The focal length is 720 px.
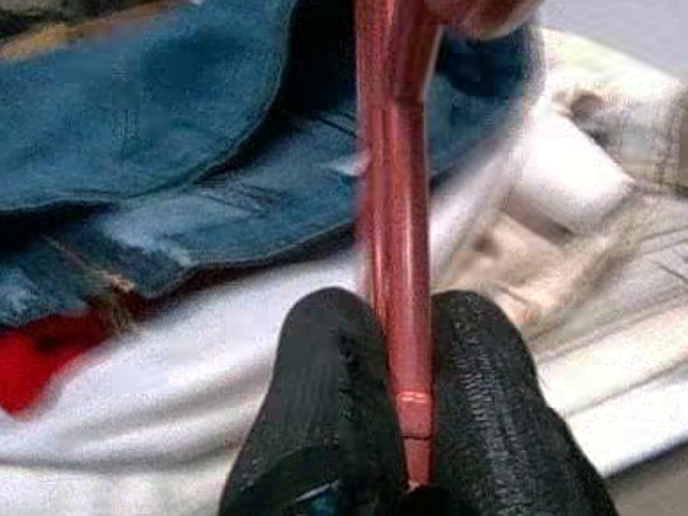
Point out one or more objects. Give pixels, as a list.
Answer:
- thin red hanger (389, 174)

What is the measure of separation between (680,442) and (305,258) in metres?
0.143

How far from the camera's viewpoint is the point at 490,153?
0.278 m

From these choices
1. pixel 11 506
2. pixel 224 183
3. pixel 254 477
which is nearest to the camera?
pixel 254 477

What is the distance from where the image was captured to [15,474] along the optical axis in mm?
209

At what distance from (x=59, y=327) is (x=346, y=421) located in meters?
0.187

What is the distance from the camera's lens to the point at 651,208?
29.2cm

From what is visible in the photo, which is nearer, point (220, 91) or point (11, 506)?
point (11, 506)

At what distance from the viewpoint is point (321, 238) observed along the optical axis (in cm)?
25.3

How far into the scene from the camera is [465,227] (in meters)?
0.269

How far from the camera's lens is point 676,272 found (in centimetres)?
30.1

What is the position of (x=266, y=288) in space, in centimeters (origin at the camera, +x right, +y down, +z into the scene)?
(-2.6, 1.0, 24.3)

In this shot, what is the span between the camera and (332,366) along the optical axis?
0.074 metres

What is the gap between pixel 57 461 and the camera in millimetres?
214

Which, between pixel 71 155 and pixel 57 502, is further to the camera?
pixel 71 155

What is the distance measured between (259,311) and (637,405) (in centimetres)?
13.9

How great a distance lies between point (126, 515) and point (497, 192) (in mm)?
177

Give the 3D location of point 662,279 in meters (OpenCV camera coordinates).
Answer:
(0.132, 0.009, 0.298)
